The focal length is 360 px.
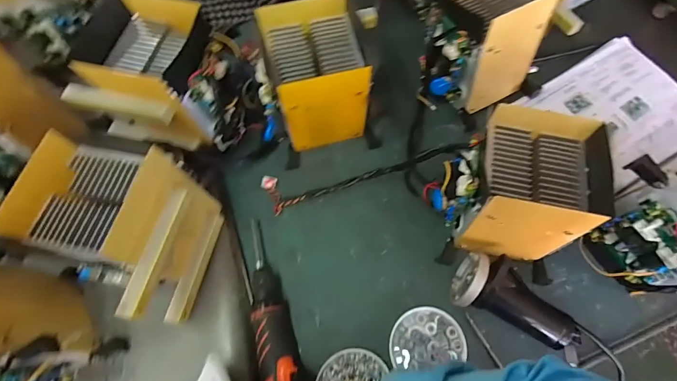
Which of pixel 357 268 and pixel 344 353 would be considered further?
pixel 357 268

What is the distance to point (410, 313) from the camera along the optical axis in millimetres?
498

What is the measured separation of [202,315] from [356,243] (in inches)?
9.08

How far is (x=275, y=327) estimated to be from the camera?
1.546ft

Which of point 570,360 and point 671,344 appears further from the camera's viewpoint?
point 671,344

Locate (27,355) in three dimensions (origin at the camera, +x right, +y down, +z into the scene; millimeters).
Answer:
(-308, 164, 392)

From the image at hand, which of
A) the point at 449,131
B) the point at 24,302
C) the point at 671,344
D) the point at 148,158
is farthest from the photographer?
the point at 671,344

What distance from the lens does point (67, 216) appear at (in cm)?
42.0

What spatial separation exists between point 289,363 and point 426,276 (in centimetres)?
21.2

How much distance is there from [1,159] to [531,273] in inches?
27.89

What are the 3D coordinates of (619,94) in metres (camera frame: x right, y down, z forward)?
(0.512, -0.175, 0.616)

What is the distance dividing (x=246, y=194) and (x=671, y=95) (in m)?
0.768

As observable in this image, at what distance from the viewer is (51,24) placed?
0.621m

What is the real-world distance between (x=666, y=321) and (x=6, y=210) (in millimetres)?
804

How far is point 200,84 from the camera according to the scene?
50.3cm

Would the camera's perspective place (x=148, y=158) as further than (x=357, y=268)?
No

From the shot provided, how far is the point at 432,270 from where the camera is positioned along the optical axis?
516 mm

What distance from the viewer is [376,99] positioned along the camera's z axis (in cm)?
64.9

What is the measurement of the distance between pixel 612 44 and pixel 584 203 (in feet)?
1.520

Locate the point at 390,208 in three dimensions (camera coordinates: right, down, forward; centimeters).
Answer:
(8.2, 2.7, 56.1)

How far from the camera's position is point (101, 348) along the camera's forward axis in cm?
50.1

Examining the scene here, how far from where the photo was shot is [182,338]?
0.497 m

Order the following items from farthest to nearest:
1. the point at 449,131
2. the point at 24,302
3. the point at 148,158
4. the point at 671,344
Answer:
the point at 671,344 → the point at 449,131 → the point at 24,302 → the point at 148,158
